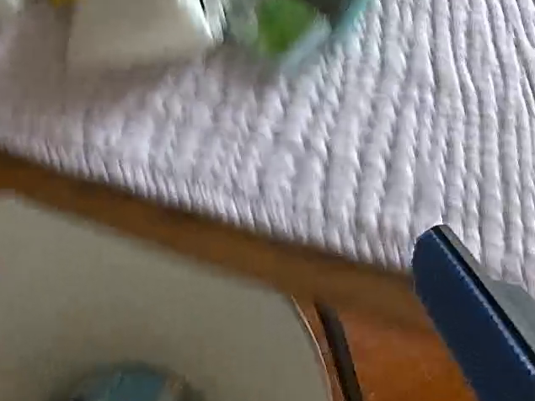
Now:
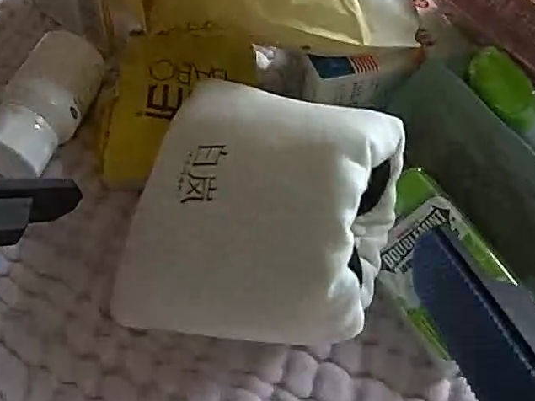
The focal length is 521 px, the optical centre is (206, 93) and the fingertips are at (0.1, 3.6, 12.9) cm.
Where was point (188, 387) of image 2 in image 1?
[117, 95]
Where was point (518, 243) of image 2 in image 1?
out of view
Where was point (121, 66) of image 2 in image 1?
out of view
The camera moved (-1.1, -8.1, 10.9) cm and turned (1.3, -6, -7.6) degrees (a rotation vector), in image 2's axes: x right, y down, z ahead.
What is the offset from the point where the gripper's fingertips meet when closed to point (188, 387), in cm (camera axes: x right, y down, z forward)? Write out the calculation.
In image 1: (117, 95)
Lens distortion: too large to triangulate
Depth: about 13.1 cm
Right of the camera: about -0.5 cm
Down from the camera: about 8.4 cm
Offset = (right, down, depth) - fingertips = (-0.5, 8.4, 13.1) - (0.1, 3.6, 12.9) = (-0.6, 4.8, 0.2) cm
Between the fingers? no
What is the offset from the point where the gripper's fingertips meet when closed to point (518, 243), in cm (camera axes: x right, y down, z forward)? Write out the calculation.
In image 1: out of view, so can't triangulate
Depth: about 13.6 cm
Right of the camera: about 9.7 cm
Down from the camera: about 4.7 cm
Offset = (right, down, depth) - fingertips = (9.7, 4.7, 13.6) - (0.1, 3.6, 12.9) = (9.6, 1.1, 0.7) cm
Between the fingers? no
